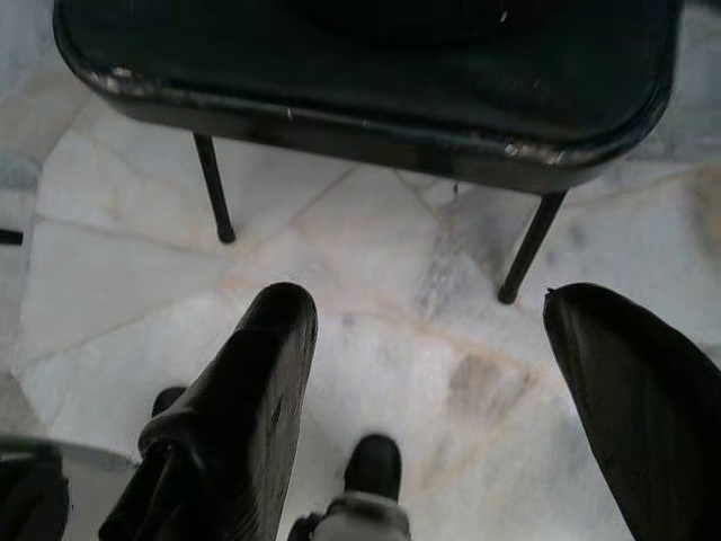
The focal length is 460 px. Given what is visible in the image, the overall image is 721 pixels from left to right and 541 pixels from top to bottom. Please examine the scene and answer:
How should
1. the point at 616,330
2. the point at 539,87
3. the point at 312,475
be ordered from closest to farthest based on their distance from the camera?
the point at 616,330 < the point at 539,87 < the point at 312,475

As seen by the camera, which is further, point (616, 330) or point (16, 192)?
point (16, 192)

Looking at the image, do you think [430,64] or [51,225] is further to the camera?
[51,225]

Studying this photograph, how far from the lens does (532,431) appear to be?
60.9cm

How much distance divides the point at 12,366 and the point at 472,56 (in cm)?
77.0

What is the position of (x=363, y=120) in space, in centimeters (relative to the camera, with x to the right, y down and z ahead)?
(-0.1, -7.9, 24.8)

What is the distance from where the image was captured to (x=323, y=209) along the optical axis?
68.7 cm

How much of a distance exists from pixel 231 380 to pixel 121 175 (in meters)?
0.768

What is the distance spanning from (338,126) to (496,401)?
1.613ft

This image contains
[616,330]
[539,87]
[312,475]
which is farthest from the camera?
[312,475]

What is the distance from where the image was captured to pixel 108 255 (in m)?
0.694

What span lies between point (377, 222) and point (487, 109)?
43.8cm

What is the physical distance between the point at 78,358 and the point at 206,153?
37.6 centimetres

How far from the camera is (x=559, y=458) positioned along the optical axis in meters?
0.599

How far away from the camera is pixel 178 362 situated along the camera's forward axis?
659 millimetres

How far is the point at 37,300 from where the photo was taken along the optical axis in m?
0.689

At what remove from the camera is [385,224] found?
2.217ft

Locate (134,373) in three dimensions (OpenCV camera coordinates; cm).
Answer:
(-33.6, 15.8, 66.0)

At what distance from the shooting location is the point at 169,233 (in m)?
0.694

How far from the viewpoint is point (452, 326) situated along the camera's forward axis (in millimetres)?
640

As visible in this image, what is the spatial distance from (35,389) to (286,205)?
459mm

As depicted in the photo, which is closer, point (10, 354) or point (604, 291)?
point (604, 291)

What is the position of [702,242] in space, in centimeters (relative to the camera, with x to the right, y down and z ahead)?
(47.5, -3.2, 64.3)
